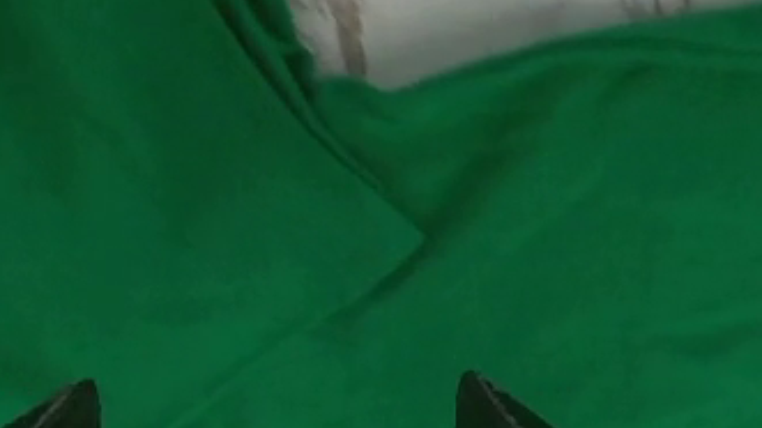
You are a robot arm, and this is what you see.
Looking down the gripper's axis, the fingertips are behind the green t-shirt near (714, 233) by 5.2 cm.
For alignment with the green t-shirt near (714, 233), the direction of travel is right.
